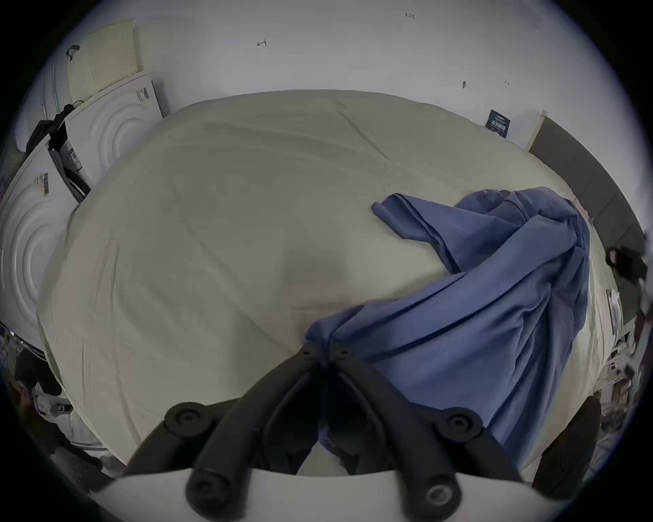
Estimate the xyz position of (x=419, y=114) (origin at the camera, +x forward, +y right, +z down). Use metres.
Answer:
(0.442, 0.288, -0.463)

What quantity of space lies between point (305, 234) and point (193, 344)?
12.1cm

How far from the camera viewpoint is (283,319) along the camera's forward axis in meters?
0.120

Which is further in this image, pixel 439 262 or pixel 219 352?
pixel 439 262

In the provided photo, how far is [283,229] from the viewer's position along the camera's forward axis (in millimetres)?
156

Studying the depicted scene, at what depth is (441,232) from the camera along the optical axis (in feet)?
0.506

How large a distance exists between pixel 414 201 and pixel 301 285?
5.01 inches

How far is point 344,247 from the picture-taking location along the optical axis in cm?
15.0

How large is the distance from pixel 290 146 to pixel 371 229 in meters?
0.174

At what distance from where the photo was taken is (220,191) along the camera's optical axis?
0.601 feet

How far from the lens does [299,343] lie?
4.49 inches

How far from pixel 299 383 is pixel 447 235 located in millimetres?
167

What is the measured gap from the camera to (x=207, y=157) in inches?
9.05

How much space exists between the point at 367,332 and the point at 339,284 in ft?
0.126

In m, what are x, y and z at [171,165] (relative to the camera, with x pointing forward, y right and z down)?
(0.232, -0.264, -0.165)

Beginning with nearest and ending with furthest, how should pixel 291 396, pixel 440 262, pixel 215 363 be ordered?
pixel 291 396
pixel 215 363
pixel 440 262

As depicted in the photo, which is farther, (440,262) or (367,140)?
(367,140)

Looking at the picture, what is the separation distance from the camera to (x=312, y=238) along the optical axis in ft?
0.501

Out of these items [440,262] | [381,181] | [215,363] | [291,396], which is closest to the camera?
[291,396]

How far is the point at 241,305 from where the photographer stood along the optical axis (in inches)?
4.84

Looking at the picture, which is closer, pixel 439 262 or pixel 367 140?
pixel 439 262

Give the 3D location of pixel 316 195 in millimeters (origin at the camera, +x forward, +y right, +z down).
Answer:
(179, -10, -64)

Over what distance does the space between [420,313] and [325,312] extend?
0.219ft
